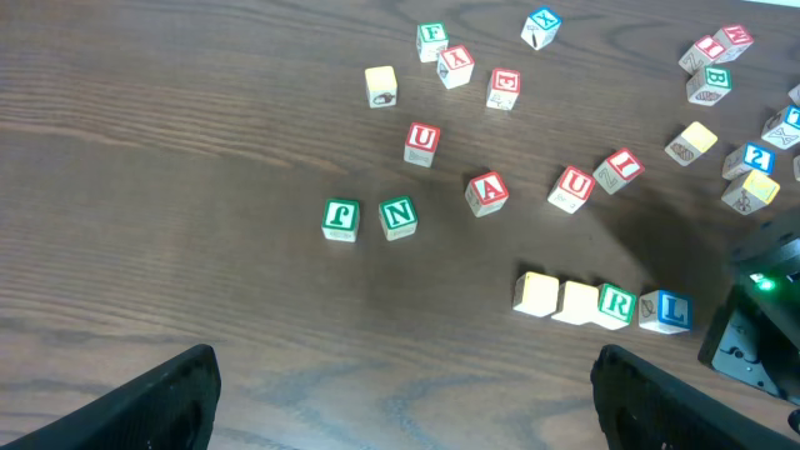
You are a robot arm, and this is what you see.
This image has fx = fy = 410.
How far away along the pointing direction is the green-lettered cube at pixel (343, 211) from the gripper fingertips? Use millimeters. No need to be exact. Just the number.
272
Is the gripper currently to the right of the green-lettered cube at pixel (343, 211), so that it must move left?
Yes.
How much further along its pointing direction must the tool tip go to reach the level of the green cube at pixel (618, 300)? Use millimeters. No need to be exact. Just the number.
221
Determine the left-right offset of the green cube at pixel (618, 300) from the fingertips. Use millimeters. No need to be exact. Just the number. Count left as positive.
-190
